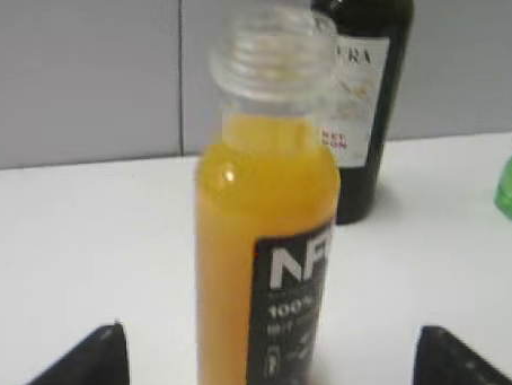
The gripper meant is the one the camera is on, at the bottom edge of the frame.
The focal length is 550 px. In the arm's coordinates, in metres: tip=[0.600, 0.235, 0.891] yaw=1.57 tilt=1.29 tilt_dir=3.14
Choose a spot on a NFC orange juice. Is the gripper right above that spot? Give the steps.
NFC orange juice: at (266, 270)
Where the gripper would land: below the image
Gap right in the image ~ 0.000 m
Gap up in the image ~ 0.074 m
Image right, in the arm's axes = (cos(yaw), sin(yaw)) = (cos(1.57), sin(1.57)) = (0.001, 1.000)
Image up, in the arm's axes = (-sin(yaw), cos(yaw)) = (-1.000, 0.001)
Move = gap right * image right + gap up * image up = 0.000 * (0.001, 1.000) + 0.074 * (-1.000, 0.001) = (-0.074, 0.000) m
Target = tip + move = (0.600, 0.235) + (-0.074, 0.000) = (0.526, 0.235) m
Distance to move = sqrt((-0.074)**2 + 0.000**2) = 0.074 m
Lined up (within 0.02 m)? 0.074 >= 0.02, so no
